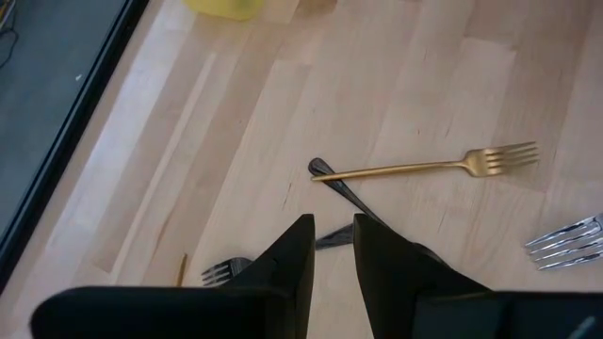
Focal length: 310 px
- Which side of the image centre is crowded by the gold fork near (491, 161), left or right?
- right
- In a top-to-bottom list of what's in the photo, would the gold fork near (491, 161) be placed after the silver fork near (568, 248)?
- no
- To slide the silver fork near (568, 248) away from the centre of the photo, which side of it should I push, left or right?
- left
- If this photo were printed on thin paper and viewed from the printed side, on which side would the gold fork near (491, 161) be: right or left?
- right
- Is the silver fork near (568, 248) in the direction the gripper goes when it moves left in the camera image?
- no
